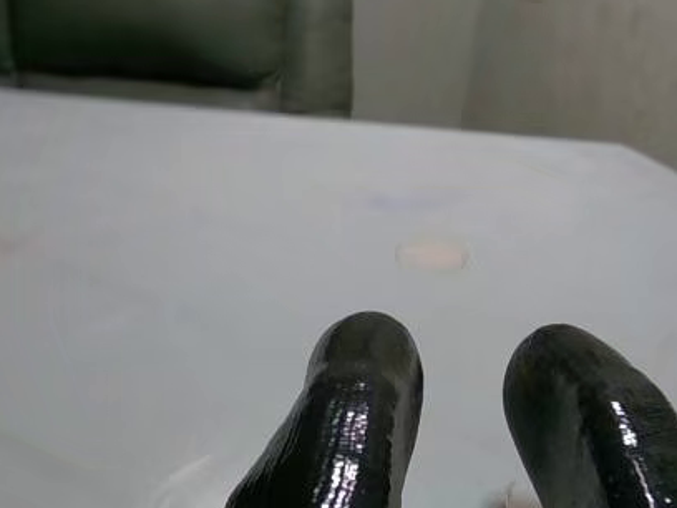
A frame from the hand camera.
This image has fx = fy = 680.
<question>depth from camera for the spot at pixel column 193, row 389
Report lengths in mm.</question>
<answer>I'd say 312 millimetres.</answer>
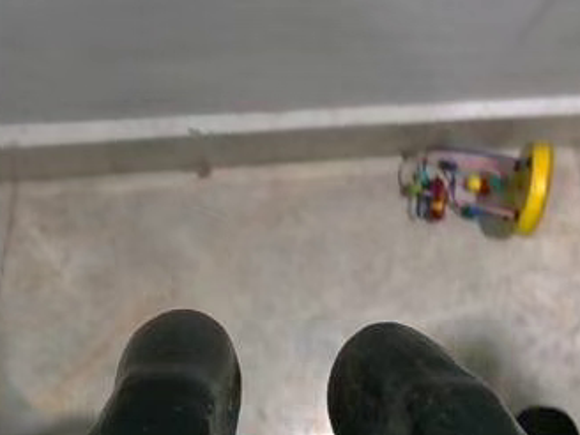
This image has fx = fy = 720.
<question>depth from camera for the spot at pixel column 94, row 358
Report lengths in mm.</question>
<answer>I'd say 630 millimetres.</answer>
